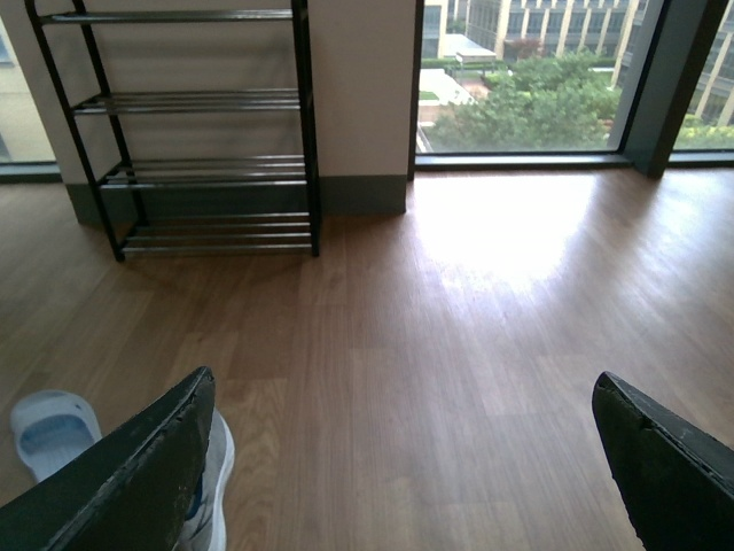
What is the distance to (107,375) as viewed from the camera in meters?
0.80

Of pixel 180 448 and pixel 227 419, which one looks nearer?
pixel 180 448

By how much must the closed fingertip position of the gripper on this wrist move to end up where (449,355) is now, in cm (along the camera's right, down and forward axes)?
(14.4, 11.6, 75.1)

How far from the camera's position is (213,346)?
34.07 inches

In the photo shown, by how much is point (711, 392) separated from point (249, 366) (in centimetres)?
80.7

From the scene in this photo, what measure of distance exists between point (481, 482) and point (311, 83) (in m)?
0.91

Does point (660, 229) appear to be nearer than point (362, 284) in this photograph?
No

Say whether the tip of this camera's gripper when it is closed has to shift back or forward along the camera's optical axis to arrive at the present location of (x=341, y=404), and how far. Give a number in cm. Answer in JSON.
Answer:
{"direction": "forward", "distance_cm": 64.8}

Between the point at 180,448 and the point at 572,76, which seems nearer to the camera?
the point at 180,448

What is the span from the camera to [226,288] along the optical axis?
3.407 ft

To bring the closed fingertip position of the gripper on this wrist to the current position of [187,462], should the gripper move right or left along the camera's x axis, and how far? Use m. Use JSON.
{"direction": "left", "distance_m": 0.042}

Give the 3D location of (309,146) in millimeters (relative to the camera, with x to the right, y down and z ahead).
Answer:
(-133, -307, 1040)

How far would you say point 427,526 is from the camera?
0.58m

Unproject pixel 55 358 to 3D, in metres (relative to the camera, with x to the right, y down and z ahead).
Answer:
(-0.572, 0.143, 0.830)

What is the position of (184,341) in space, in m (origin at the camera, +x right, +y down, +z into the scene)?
(-0.353, 0.117, 0.878)

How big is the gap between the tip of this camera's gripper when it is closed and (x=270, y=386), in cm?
71.9

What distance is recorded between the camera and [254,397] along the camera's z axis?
29.81 inches

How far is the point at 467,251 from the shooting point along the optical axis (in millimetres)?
1194

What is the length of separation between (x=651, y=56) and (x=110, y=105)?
5.670ft

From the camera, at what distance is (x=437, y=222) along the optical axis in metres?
1.35

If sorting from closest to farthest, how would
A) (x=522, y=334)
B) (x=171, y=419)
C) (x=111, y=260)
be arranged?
(x=171, y=419) < (x=522, y=334) < (x=111, y=260)

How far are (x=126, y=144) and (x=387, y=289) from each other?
0.81m

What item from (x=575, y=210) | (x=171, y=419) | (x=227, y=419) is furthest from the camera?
(x=575, y=210)

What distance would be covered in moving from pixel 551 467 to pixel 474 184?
115.0 cm

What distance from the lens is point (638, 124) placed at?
168.4 cm

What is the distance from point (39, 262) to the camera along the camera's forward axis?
44.62 inches

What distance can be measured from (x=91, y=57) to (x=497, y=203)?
1.18m
